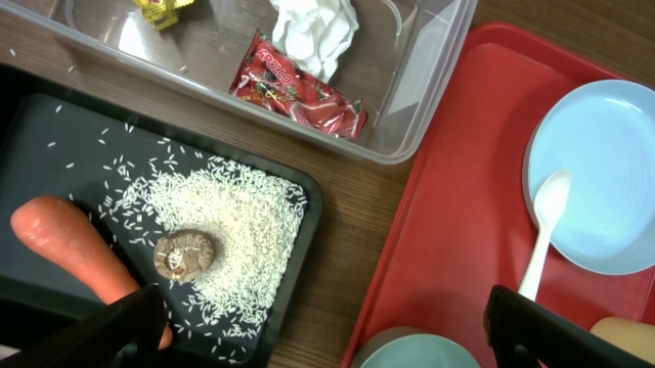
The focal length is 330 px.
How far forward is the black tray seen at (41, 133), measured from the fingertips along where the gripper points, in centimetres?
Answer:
Still 18.8 cm.
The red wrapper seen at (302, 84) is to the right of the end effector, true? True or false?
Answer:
False.
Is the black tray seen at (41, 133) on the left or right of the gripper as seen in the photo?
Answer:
For the black tray seen at (41, 133), it's left.
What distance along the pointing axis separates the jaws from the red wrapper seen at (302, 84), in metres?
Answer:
The red wrapper seen at (302, 84): 0.203 m.
